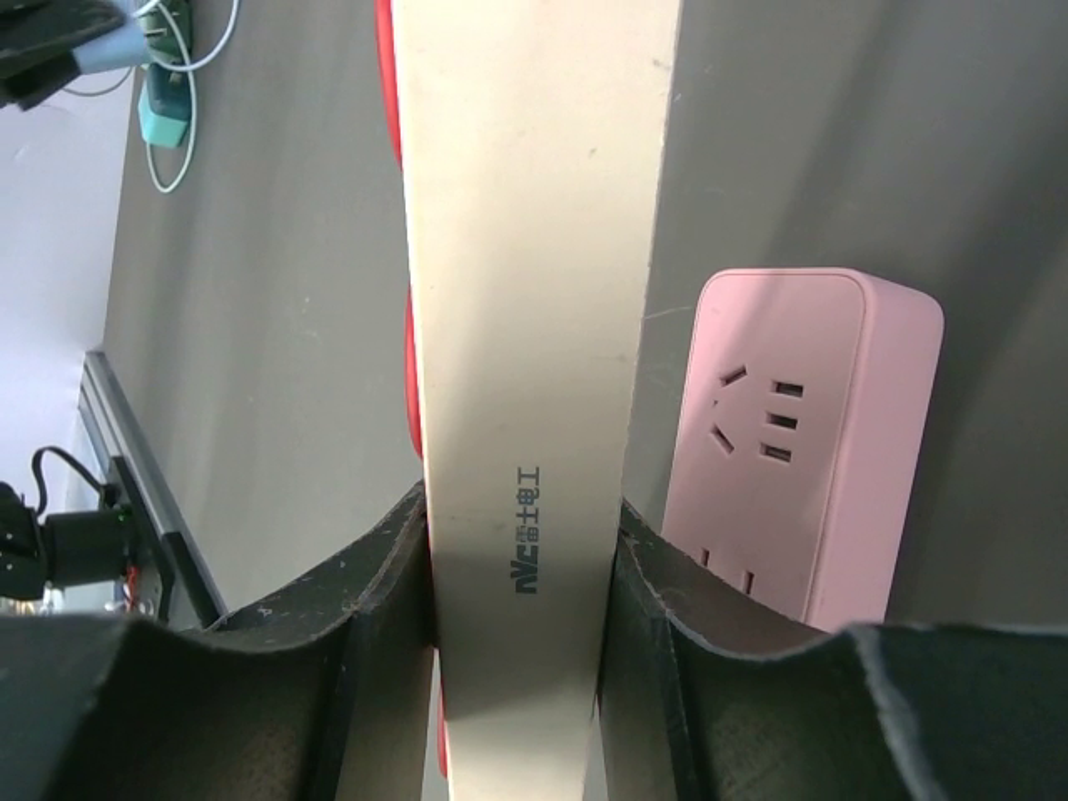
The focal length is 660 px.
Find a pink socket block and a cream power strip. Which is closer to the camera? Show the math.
Pink socket block: pixel (810, 376), depth: about 12.3 cm
Cream power strip: pixel (536, 100), depth: about 6.5 cm
Compare the depths: 6.5 < 12.3
Closer to the camera: cream power strip
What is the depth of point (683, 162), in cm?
18.1
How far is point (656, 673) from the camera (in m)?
0.072
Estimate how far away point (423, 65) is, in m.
0.064
